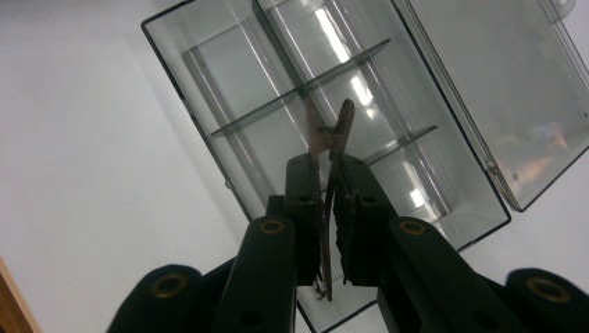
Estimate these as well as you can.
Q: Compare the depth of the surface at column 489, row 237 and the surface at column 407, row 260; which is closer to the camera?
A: The surface at column 407, row 260.
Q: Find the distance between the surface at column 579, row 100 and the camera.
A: 214 mm.
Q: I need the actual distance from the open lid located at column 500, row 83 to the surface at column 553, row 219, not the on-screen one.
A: 104 mm.
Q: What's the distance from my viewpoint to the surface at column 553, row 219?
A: 213 mm.
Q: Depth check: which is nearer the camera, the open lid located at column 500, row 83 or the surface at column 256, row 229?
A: The surface at column 256, row 229.
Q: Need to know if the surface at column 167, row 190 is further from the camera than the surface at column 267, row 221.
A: Yep.
